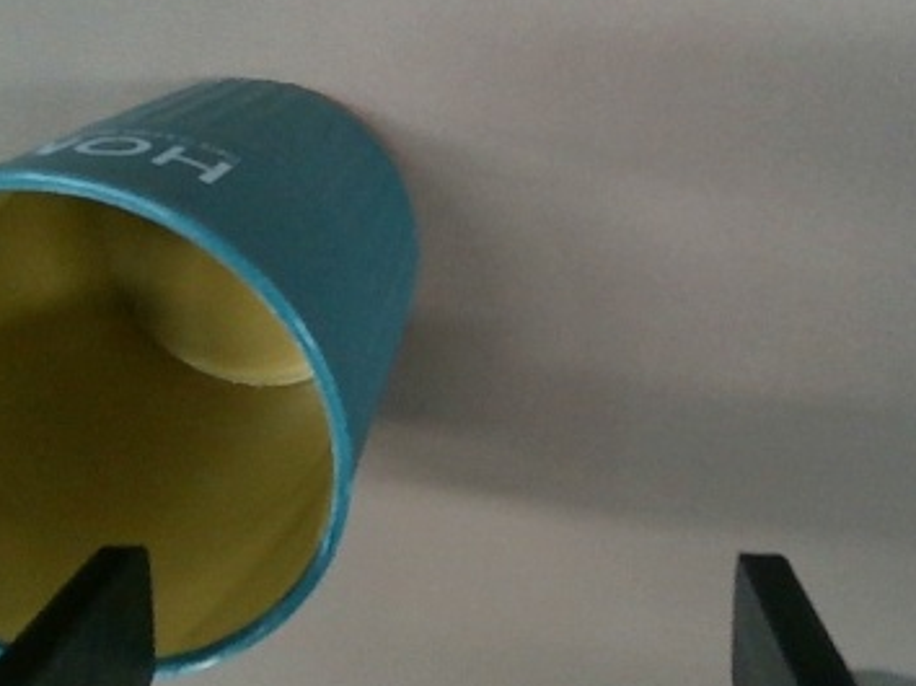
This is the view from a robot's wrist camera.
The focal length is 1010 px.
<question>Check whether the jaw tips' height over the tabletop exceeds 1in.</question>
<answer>yes</answer>
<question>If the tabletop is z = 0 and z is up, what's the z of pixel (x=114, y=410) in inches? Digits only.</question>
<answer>1.1</answer>
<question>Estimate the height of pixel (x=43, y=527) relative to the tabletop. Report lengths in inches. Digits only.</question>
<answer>2.6</answer>
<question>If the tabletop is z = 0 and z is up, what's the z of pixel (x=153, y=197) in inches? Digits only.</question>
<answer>3.7</answer>
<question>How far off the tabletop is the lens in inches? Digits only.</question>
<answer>8.8</answer>
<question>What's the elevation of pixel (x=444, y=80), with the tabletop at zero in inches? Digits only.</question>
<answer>0.0</answer>
